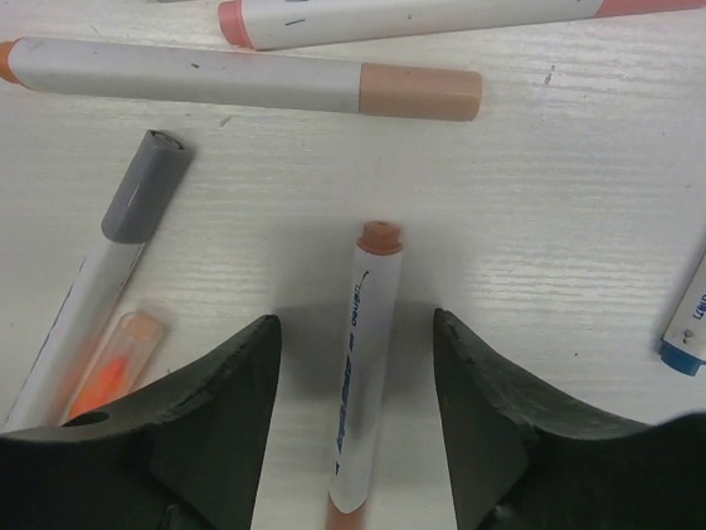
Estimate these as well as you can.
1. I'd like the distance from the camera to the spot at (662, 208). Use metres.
0.135 metres
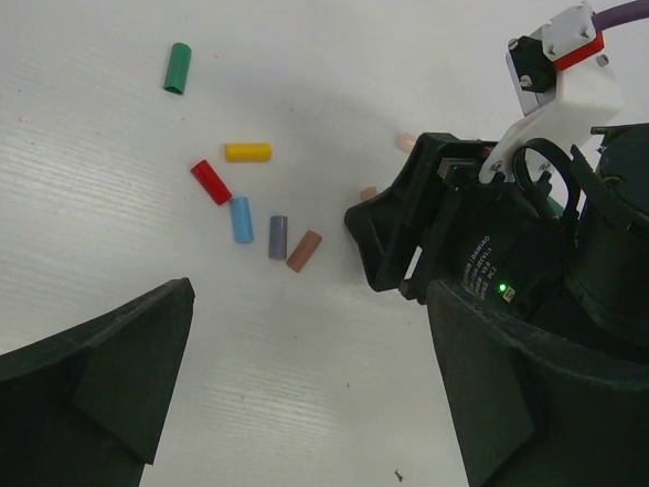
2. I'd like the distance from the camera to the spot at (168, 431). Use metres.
0.279 metres
